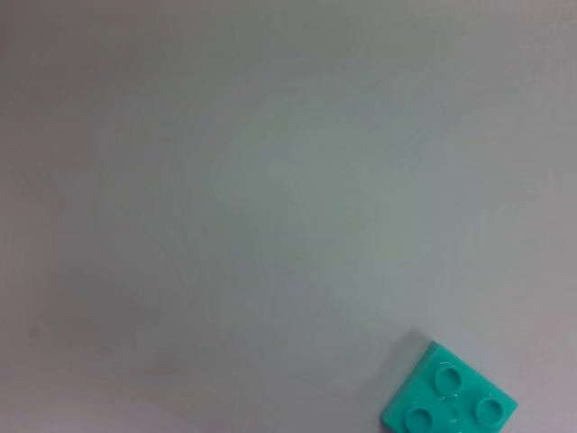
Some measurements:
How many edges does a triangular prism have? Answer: Nine edges
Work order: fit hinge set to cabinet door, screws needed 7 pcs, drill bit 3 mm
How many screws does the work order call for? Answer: 7 pcs
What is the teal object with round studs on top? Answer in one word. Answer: Brick
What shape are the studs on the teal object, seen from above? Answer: Round, like circles
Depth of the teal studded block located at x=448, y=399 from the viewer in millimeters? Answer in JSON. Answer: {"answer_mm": 183}
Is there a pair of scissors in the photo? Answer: No, there isn't
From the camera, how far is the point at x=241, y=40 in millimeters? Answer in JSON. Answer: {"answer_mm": 203}
